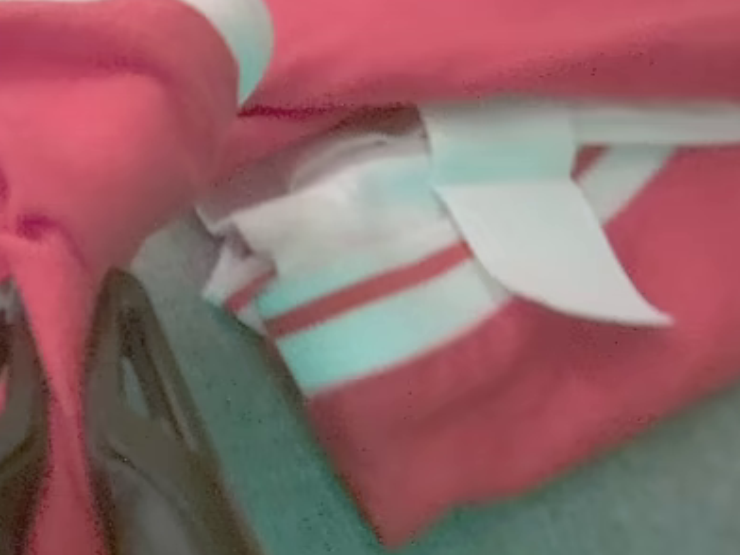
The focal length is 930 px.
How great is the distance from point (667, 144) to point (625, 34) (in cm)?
2.0

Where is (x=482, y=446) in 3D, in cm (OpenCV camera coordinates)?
(1.4, 2.3, 14.0)

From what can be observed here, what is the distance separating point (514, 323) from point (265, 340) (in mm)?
38

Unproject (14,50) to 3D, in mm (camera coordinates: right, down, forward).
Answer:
(-41, -27, 104)

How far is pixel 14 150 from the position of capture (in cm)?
9.4

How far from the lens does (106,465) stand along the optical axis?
7.4 centimetres

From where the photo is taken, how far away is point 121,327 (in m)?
0.090

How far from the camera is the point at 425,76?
16.4cm

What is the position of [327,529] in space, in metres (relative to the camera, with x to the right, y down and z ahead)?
(-0.006, 0.037, 0.143)

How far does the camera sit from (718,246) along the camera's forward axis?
0.557ft

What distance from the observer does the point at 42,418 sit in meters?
0.079

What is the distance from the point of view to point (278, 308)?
0.144 m

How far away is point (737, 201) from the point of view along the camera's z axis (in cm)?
17.6

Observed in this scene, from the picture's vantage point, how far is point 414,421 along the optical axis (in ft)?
0.454

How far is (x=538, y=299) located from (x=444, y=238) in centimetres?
1.6

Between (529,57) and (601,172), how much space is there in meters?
0.023
